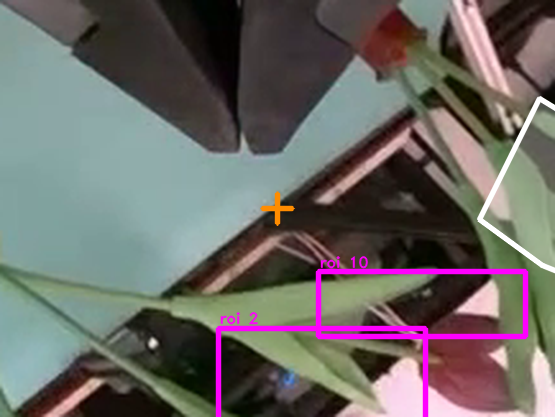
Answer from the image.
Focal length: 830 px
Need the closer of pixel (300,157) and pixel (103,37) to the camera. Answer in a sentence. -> When pixel (300,157) and pixel (103,37) are compared by distance to the camera, the closer is pixel (103,37).
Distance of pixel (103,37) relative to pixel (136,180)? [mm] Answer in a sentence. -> The Euclidean distance from pixel (136,180) to pixel (103,37) measures 499 millimeters.
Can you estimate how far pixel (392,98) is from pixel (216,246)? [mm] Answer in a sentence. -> distance from pixel (216,246) to pixel (392,98) is roughly 215 millimeters
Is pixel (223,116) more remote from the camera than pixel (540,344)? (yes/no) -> No
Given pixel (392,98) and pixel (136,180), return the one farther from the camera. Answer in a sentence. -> For pixel (392,98) versus pixel (136,180), the deeper object is pixel (392,98).
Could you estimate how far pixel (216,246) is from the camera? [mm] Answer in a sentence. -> Looking through the camera, pixel (216,246) is about 764 millimeters away.
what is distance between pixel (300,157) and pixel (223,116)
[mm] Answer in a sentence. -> Going straight from pixel (300,157) to pixel (223,116) covers 649 millimeters.
